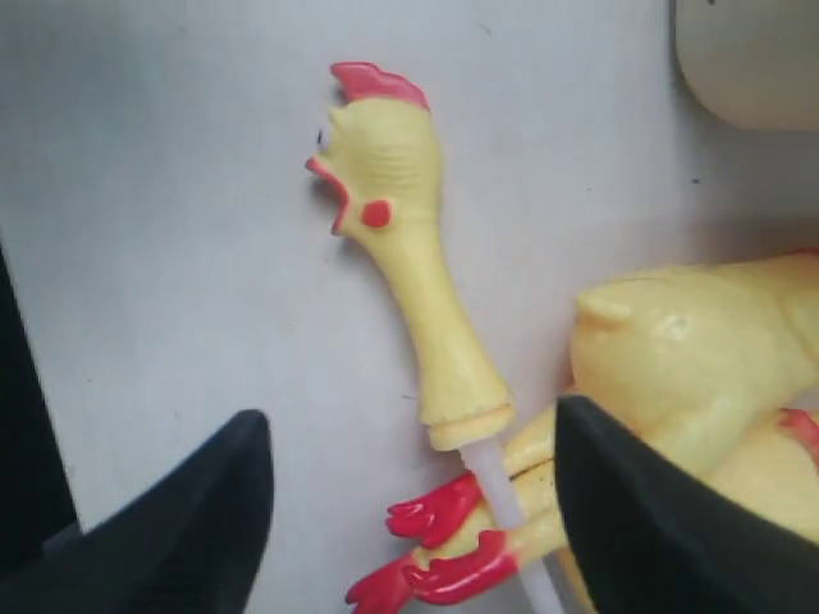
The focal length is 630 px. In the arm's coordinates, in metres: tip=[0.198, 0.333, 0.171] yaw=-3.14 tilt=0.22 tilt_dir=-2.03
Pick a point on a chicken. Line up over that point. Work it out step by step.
Chicken: at (692, 352)
Going straight down, the gripper lands at: (368, 290)
Error right in the picture ≈ 0.117 m
Error up in the picture ≈ -0.009 m
Picture right, in the arm's axes = (cos(yaw), sin(yaw)) = (cos(-3.14), sin(-3.14)) = (-1.000, -0.002)
Picture up, in the arm's axes = (-sin(yaw), cos(yaw)) = (0.002, -1.000)
Move = error right × picture right + error up × picture up = 0.117 × (-1.000, -0.002) + (-0.009) × (0.002, -1.000) = (-0.117, 0.009) m
Target = tip + move = (0.198, 0.333) + (-0.117, 0.009) = (0.081, 0.342) m
Length of the move = √((-0.117)² + 0.009²) = 0.117 m
Lined up to begin with (within 0.02 m)? 0.117 ≥ 0.02, so no
